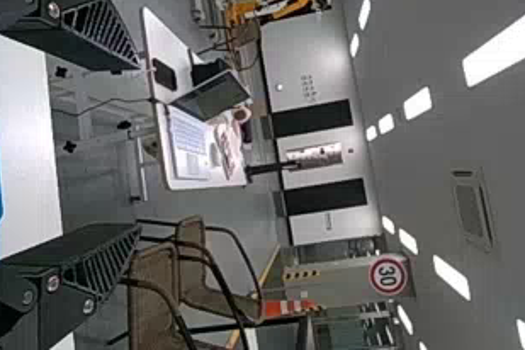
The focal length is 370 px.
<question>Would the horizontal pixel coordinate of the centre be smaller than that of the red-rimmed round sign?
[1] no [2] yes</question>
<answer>2</answer>
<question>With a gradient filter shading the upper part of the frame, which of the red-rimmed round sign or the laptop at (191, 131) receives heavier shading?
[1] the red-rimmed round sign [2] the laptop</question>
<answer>2</answer>
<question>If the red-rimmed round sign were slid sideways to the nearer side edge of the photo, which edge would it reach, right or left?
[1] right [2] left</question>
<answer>1</answer>
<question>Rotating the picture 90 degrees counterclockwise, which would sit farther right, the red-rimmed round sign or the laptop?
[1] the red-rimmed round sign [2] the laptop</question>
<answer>1</answer>
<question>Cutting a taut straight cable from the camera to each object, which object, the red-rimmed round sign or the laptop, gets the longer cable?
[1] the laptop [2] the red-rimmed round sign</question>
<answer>2</answer>
